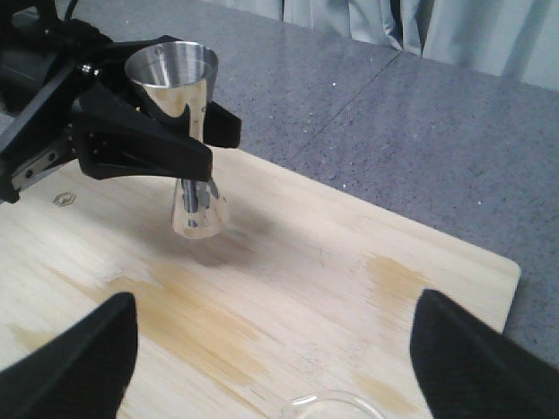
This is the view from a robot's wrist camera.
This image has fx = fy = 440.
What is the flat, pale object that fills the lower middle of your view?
It is a light wooden board with some darker stains.
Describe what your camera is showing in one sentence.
A black robotic gripper holds a shiny metal hourglass-shaped jigger over a light wooden board on a dark grey surface, with two blurry dark shapes at the bottom edge.
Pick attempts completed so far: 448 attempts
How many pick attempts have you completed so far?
448 attempts
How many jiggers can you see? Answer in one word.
One
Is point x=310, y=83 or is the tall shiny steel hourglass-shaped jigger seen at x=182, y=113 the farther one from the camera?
Point x=310, y=83
